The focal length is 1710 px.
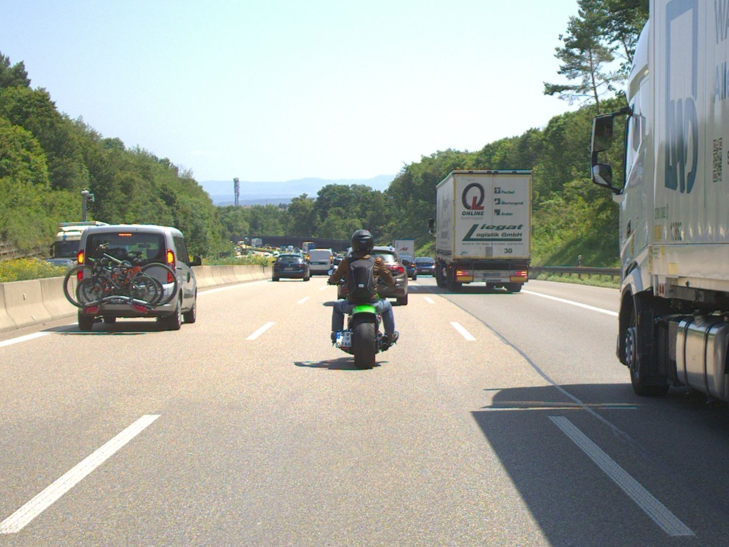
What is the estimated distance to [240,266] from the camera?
243ft

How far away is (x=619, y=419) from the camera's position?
580 inches

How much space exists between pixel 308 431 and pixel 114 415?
6.92ft

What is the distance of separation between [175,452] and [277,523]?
3.23m

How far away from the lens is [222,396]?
16727 millimetres

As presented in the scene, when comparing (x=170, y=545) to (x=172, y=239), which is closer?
(x=170, y=545)

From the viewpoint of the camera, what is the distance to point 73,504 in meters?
9.88

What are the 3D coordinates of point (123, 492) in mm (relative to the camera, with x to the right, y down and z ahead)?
(-1460, 1315, 10360)

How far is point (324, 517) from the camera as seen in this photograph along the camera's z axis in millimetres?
9575

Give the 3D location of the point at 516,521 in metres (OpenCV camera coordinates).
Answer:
(0.84, 1.36, 9.44)

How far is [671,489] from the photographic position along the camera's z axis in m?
10.6

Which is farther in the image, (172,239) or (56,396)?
(172,239)

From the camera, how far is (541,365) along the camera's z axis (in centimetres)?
2083

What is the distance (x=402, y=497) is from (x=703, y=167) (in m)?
4.75

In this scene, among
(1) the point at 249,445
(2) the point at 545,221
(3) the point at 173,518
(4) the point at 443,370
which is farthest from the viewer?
(2) the point at 545,221

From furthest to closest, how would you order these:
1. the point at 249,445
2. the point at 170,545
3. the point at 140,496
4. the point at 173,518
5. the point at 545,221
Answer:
the point at 545,221 → the point at 249,445 → the point at 140,496 → the point at 173,518 → the point at 170,545

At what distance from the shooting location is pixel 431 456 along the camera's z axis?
39.9 feet

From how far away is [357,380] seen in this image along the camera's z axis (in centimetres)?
1881

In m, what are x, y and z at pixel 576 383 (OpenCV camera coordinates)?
(2.29, 1.18, 18.38)

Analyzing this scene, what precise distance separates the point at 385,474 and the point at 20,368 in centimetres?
1000

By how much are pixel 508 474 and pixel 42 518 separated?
10.7 ft

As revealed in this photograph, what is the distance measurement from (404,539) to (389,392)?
27.9 ft

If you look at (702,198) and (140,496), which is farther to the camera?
(702,198)
